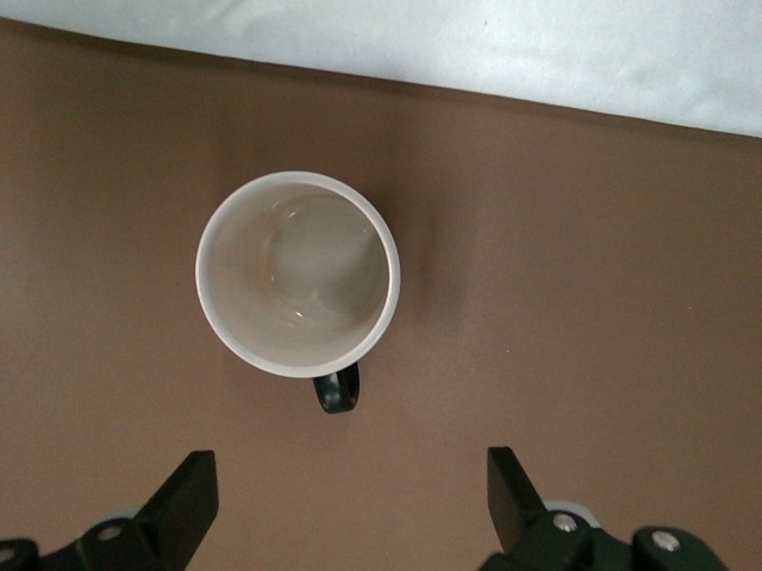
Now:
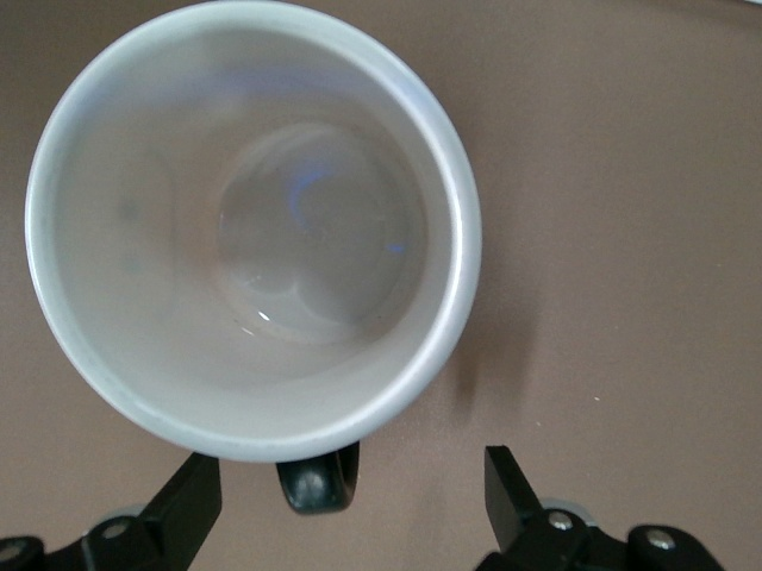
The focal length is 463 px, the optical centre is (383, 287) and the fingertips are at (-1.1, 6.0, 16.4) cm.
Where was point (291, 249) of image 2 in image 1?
[311, 272]
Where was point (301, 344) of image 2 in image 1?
[321, 328]
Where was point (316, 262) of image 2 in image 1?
[326, 278]
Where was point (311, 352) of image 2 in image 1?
[327, 332]
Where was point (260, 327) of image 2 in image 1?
[297, 321]
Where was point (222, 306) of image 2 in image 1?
[274, 309]
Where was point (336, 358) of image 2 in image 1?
[342, 333]
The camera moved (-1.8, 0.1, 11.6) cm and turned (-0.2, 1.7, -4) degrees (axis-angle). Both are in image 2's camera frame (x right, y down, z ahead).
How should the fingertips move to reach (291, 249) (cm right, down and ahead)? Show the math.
In image 1: (311, 272)
Lens distortion: small
Corrected for the turn = (311, 272) rotated by (0.2, -1.7, 4) degrees = (298, 265)
Parallax in y = 265 - 249 = 16 px
Pixels from centre = 265 - 287 = -22 px
Depth = (focal length * move down - pixels from centre * move ahead) / parallax = (463 * 0.1 - (-22) * 11.6) / 16 = (46.3 - (-255.2)) / 16 = 301.5 / 16 = 18.8 cm
Right of the camera = (x - centre x) * depth / focal length = (291 - 383) * 18.8 / 463 = -3.7 cm
Down from the camera = (y - centre y) * depth / focal length = (249 - 287) * 18.8 / 463 = -1.5 cm
Offset = (right, down, depth) - fingertips = (-3.7, -1.5, 18.8) - (-1.1, 6.0, 16.4) = (-2.6, -7.5, 2.4) cm
Between the fingers? no
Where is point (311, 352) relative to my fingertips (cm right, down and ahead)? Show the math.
In image 1: (327, 332)
Lens distortion: small
Corrected for the turn = (327, 332) rotated by (0.2, -1.7, 4) degrees = (310, 326)
Parallax in y = 326 - 352 = -26 px
Pixels from centre = 326 - 287 = 39 px
Depth = (focal length * move down - pixels from centre * move ahead) / parallax = (463 * 0.1 - 39 * 11.6) / (-26) = (46.3 - 452.4) / (-26) = -406.1 / (-26) = 15.6 cm
Right of the camera = (x - centre x) * depth / focal length = (311 - 383) * 15.6 / 463 = -2.4 cm
Down from the camera = (y - centre y) * depth / focal length = (352 - 287) * 15.6 / 463 = 2.2 cm
Offset = (right, down, depth) - fingertips = (-2.4, 2.2, 15.6) - (-1.1, 6.0, 16.4) = (-1.3, -3.8, -0.8) cm
Between the fingers? no
